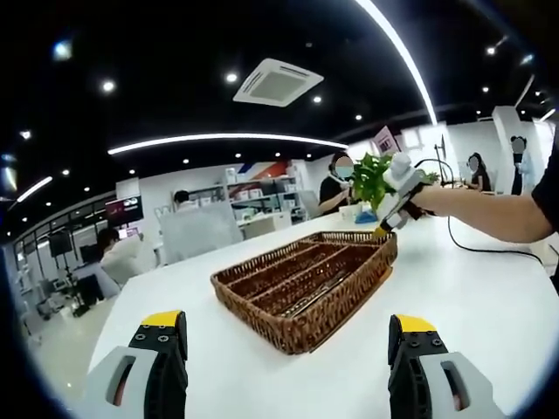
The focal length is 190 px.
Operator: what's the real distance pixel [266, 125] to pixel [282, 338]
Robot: about 4.15 m
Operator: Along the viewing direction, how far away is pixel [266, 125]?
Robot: about 3.56 m
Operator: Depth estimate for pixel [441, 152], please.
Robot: about 2.16 m
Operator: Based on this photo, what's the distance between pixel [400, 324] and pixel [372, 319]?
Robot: about 0.14 m
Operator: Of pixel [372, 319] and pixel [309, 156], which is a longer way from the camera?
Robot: pixel [309, 156]
